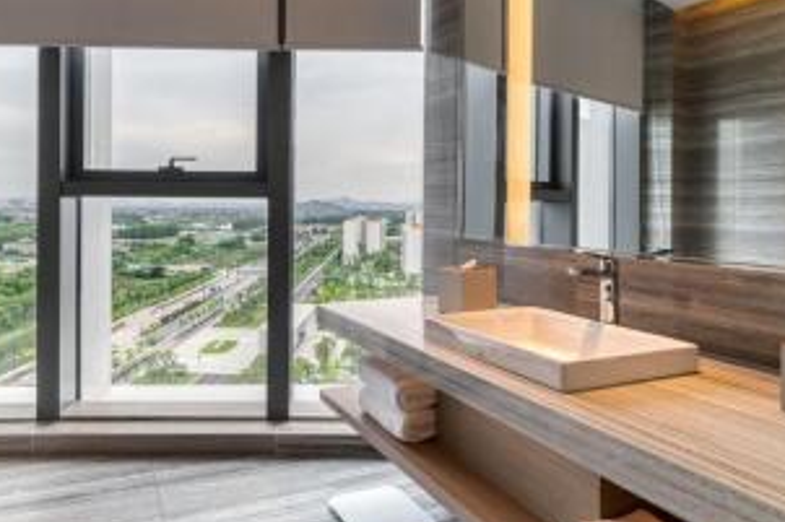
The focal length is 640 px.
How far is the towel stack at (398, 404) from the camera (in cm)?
190.5
